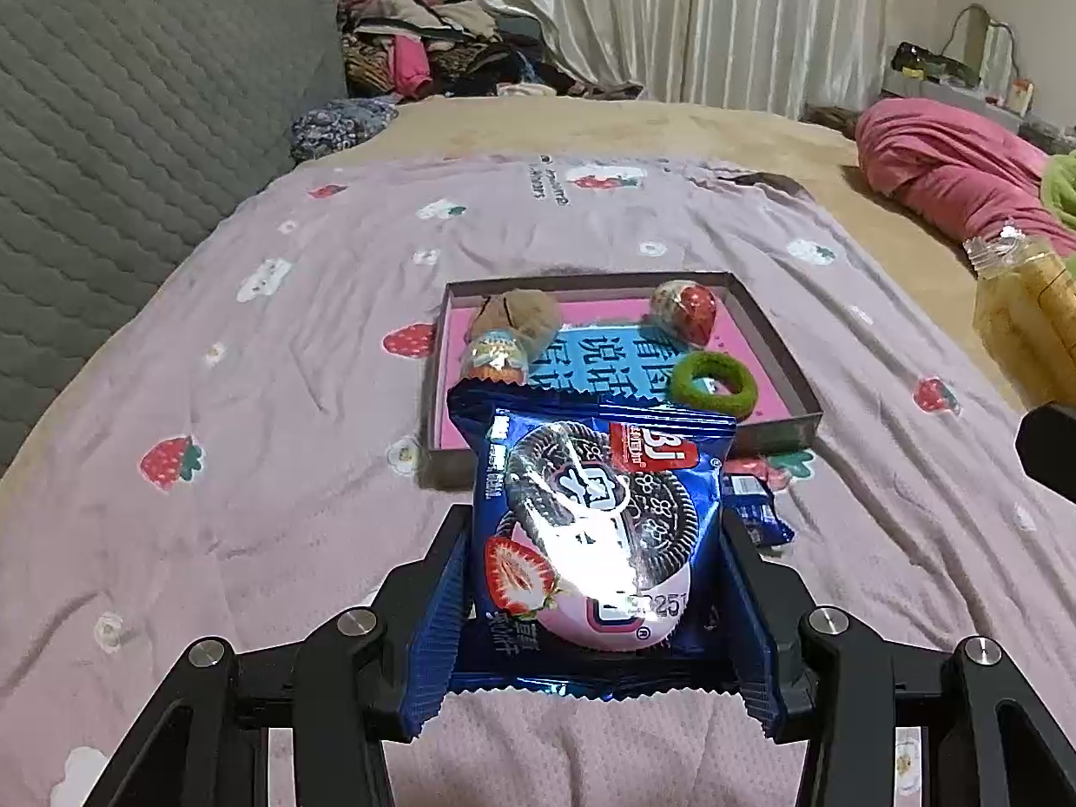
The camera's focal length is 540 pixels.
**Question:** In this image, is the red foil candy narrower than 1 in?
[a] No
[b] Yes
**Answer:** [a] No

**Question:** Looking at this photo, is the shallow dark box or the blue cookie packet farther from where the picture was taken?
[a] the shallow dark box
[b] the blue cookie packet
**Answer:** [a] the shallow dark box

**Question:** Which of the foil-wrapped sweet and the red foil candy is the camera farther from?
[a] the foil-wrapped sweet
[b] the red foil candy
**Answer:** [b] the red foil candy

